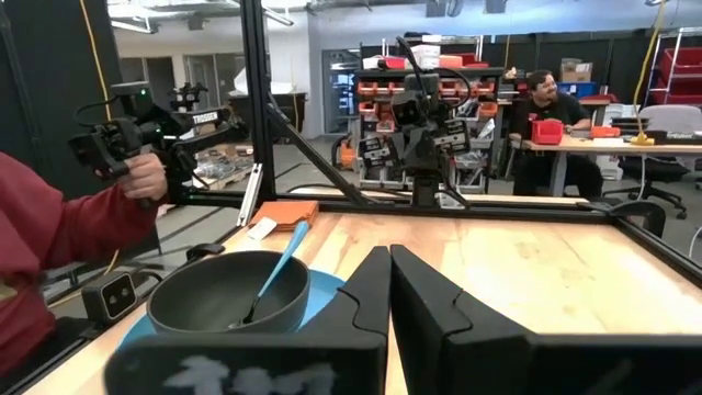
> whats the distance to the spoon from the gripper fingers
315 millimeters
